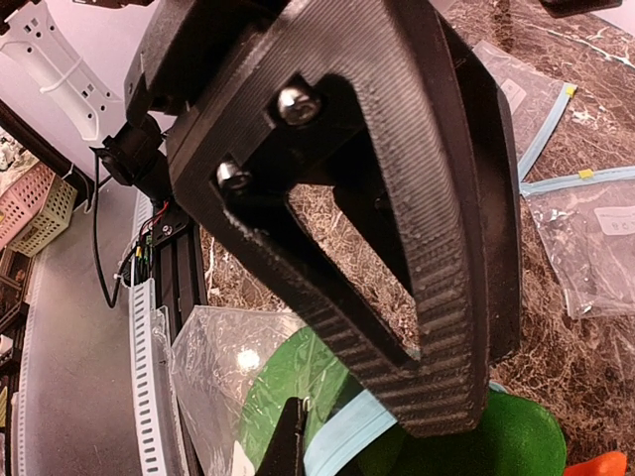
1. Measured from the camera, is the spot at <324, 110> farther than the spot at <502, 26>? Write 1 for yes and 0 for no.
0
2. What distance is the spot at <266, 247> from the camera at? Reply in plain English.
The range from the camera to the spot at <266, 247> is 6.5 cm.
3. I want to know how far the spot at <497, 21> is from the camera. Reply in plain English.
As far as I can tell, the spot at <497, 21> is 40.2 cm from the camera.
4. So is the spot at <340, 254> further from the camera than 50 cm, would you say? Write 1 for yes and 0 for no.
0
